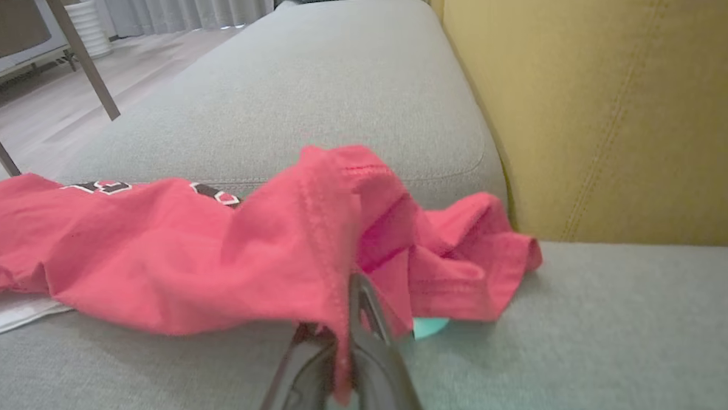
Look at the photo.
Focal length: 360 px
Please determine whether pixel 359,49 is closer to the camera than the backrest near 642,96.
No.
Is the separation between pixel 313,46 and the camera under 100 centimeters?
Yes.
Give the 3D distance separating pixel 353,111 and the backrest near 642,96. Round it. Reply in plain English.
The real-world distance between pixel 353,111 and the backrest near 642,96 is approximately 28 centimeters.
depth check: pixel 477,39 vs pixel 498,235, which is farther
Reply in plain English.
In this photo, of pixel 477,39 and pixel 498,235, the more distant one is pixel 477,39.
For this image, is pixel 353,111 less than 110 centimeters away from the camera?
Yes.
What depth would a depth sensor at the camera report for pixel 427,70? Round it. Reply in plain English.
From where the picture was taken, pixel 427,70 is about 59 centimeters away.
